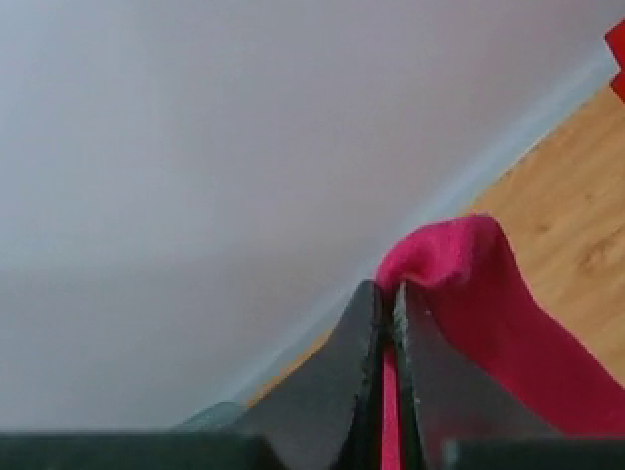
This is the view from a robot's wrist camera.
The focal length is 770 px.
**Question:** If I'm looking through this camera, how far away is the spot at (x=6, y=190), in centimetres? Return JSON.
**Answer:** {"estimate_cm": 74.6}

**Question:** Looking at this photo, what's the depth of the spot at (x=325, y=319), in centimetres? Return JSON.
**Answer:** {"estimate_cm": 97.9}

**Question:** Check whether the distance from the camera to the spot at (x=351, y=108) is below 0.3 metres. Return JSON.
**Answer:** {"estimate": false}

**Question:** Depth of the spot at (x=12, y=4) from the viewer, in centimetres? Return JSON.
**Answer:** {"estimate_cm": 60.7}

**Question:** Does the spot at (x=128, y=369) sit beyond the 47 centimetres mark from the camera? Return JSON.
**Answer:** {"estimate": true}

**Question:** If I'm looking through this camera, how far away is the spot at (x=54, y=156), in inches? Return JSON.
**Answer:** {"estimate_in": 28.6}

